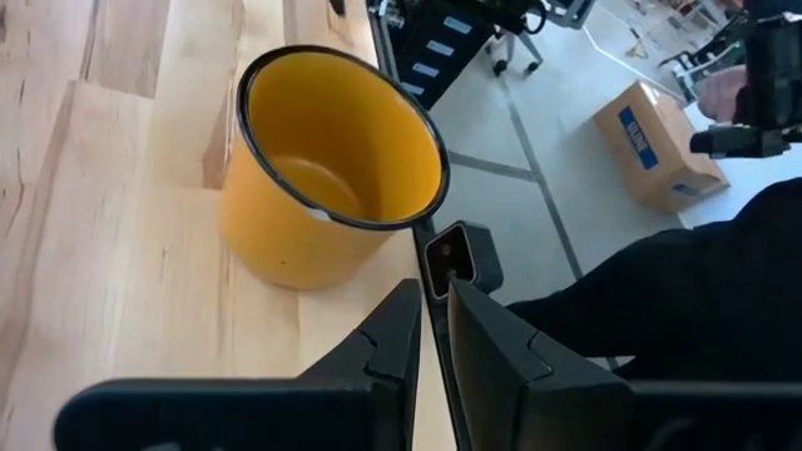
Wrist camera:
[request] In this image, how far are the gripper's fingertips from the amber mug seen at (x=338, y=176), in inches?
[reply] 6.9 inches.
